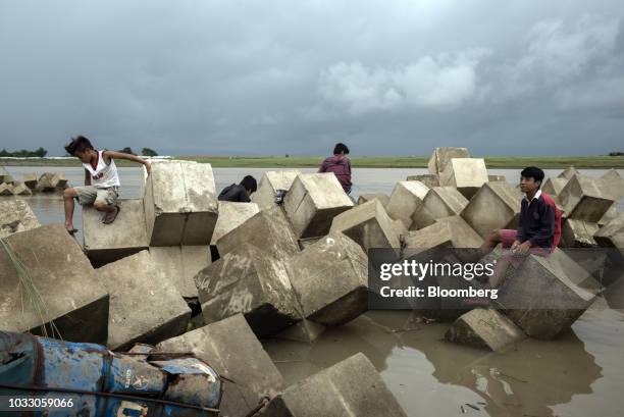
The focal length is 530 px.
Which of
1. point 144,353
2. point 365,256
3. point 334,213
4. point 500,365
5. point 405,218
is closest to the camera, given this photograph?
point 144,353

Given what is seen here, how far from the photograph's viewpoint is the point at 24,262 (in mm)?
3316

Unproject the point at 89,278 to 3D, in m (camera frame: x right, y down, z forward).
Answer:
(-1.43, 0.45, 3.39)

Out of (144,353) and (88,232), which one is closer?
(144,353)

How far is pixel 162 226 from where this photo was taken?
5.19m

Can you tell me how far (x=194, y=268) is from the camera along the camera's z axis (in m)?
5.50

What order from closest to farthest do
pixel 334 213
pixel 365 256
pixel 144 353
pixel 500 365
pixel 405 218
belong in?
pixel 144 353 < pixel 500 365 < pixel 365 256 < pixel 334 213 < pixel 405 218

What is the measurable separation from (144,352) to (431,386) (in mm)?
2150

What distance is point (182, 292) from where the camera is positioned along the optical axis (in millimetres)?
5320

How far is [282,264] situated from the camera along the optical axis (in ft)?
16.2

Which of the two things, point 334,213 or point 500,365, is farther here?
point 334,213

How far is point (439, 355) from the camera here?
4645mm

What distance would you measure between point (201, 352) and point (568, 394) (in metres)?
2.71

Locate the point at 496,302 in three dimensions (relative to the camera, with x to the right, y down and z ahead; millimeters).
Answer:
(1808, 922, 5203)

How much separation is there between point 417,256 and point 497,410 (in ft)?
7.77

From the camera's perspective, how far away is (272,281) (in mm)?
4512

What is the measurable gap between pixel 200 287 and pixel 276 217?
138cm

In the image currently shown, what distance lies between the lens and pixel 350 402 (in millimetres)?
2951

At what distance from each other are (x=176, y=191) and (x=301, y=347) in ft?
6.29

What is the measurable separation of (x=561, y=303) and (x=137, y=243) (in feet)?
13.6

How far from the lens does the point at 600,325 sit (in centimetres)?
563

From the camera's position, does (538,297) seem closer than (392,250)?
Yes

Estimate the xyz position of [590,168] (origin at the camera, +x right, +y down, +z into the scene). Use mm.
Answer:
(27894, -3978, 52969)
